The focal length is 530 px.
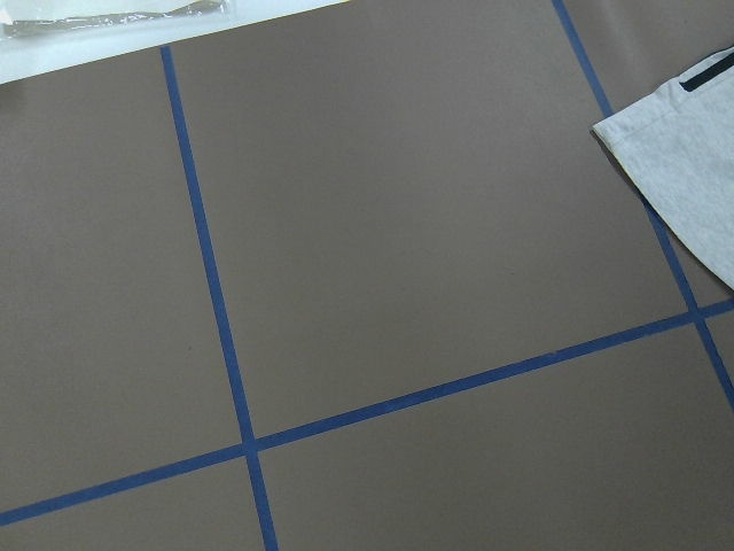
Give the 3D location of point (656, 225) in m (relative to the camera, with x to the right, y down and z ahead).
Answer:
(0.266, -0.049, 0.490)

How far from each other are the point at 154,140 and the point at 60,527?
1.125 feet

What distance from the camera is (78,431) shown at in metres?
0.441

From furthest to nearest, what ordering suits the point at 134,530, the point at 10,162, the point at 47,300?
the point at 10,162
the point at 47,300
the point at 134,530

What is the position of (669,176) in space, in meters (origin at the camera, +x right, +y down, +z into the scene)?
(0.283, -0.096, 0.500)

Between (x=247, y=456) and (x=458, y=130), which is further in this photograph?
(x=458, y=130)

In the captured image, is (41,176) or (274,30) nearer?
(41,176)

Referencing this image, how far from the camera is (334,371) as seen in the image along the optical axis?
0.455 metres

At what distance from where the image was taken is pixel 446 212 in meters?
0.491

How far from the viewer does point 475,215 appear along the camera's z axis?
49.1cm

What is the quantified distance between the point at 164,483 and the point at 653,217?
1.595 feet

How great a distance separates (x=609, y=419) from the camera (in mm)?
447

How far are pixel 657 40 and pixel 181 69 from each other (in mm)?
480

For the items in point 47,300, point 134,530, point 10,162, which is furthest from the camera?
point 10,162

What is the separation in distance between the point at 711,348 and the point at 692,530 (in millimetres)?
151

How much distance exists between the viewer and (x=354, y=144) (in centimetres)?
50.8

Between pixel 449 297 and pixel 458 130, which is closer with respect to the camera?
pixel 449 297

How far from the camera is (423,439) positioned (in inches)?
17.40

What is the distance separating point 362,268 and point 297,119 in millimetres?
161

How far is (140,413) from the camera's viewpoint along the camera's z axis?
44.5cm

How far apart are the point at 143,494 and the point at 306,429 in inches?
5.48

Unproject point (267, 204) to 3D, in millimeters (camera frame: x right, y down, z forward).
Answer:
(-92, -68, 492)

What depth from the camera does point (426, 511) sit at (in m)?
0.428
